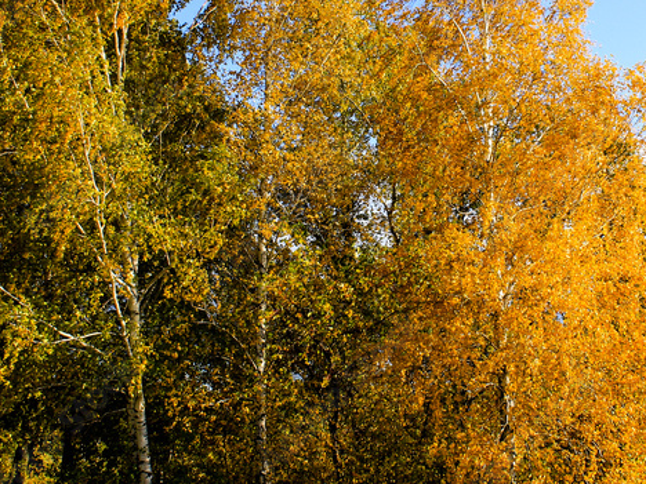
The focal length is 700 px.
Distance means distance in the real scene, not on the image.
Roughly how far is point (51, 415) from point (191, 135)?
6276mm

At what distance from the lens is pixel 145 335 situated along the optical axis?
13.2 metres

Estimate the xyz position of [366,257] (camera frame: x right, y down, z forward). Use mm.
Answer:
(888, 290, 13816)

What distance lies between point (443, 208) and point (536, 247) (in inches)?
71.2

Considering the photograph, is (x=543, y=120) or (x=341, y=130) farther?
(x=341, y=130)

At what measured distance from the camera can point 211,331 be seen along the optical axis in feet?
44.6

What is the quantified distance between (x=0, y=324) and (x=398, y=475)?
7.19 m

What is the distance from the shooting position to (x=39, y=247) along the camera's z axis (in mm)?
13359

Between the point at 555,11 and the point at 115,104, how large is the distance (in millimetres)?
7664

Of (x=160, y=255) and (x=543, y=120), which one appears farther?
(x=160, y=255)

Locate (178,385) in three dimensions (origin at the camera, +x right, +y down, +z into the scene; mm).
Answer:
(-2542, 2574, 13214)

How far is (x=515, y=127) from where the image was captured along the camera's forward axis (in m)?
10.7

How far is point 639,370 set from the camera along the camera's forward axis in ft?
30.6

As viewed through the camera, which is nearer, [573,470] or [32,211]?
[573,470]

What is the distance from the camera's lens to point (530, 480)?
972 centimetres

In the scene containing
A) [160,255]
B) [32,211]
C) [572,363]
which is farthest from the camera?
[160,255]

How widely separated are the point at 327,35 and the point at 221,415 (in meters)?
7.47

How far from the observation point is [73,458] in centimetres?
1633

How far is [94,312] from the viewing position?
13.1 m

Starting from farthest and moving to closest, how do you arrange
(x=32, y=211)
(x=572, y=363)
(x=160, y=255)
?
(x=160, y=255) > (x=32, y=211) > (x=572, y=363)

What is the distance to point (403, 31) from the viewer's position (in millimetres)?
11356

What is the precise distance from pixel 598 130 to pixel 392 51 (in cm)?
511

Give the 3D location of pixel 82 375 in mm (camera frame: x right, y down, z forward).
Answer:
(-4235, 2373, 13295)
